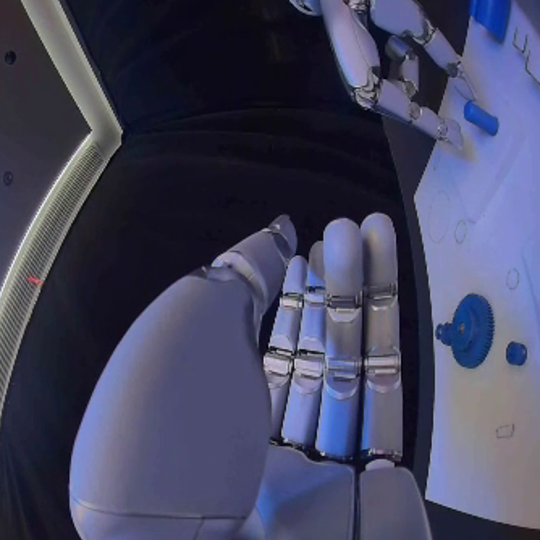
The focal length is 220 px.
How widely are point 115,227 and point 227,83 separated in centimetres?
75.7

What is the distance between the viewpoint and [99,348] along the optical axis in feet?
2.033

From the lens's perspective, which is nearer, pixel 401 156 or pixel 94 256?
pixel 401 156

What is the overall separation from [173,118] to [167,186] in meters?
0.540

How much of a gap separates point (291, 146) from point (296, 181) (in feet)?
0.512

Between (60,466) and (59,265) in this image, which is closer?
(60,466)

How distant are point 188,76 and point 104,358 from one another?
114.6 cm

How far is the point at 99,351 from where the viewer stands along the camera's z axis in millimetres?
615

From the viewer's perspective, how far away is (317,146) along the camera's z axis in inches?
29.28

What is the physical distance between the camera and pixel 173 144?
98.6 cm

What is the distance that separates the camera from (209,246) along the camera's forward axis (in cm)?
65.8

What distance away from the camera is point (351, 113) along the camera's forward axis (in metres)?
0.803

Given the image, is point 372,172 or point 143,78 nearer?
point 372,172

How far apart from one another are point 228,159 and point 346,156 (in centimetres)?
42.6

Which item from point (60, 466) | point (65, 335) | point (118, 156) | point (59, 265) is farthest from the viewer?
point (118, 156)

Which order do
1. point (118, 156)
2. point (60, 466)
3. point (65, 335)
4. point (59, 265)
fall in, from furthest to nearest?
1. point (118, 156)
2. point (59, 265)
3. point (65, 335)
4. point (60, 466)

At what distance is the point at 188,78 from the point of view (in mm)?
973

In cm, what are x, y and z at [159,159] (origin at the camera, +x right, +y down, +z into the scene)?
(-53.1, -46.2, 97.1)

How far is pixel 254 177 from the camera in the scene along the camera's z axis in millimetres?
737

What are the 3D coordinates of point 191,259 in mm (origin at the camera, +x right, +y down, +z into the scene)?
(-242, -30, 656)

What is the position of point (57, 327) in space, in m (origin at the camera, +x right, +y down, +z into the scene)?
(-1.005, 0.179, 0.712)

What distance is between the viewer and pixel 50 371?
0.620 meters

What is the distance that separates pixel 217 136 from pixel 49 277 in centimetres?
117.9
